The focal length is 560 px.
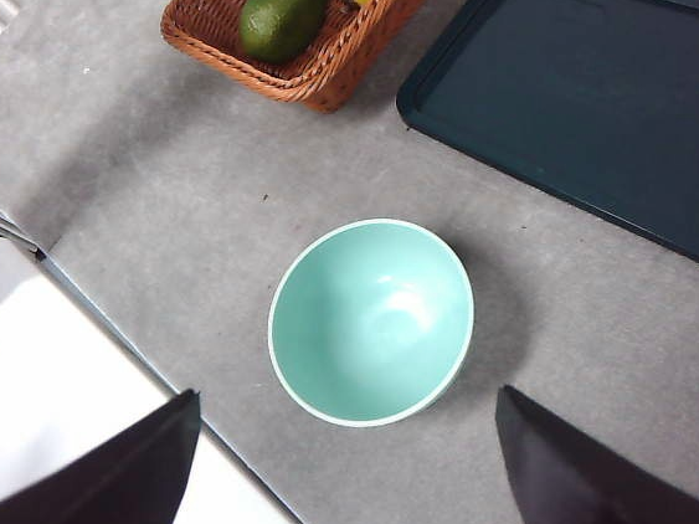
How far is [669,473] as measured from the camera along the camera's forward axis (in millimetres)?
278

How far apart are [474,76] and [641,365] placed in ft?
0.755

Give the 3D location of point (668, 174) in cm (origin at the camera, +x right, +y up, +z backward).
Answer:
(18.8, 5.2, -33.4)

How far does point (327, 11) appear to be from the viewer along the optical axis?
474 mm

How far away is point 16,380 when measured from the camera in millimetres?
456

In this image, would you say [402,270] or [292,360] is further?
[402,270]

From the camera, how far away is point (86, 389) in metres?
0.427

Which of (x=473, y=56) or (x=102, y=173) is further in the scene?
(x=102, y=173)

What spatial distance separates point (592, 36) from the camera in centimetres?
39.0

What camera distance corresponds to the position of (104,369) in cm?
42.8

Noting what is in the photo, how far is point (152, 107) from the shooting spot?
53.2cm

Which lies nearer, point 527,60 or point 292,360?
point 292,360

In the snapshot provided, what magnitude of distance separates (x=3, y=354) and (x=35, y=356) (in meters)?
0.038

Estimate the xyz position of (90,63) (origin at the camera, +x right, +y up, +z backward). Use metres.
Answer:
(-0.273, 0.208, -0.595)

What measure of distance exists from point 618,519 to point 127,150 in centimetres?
52.4

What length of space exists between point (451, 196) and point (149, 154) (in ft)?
0.930

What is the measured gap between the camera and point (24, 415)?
439 mm

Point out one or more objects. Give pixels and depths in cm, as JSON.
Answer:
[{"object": "teal bowl", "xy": [371, 319], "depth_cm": 36.8}, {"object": "avocado", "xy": [282, 13], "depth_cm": 43.8}]
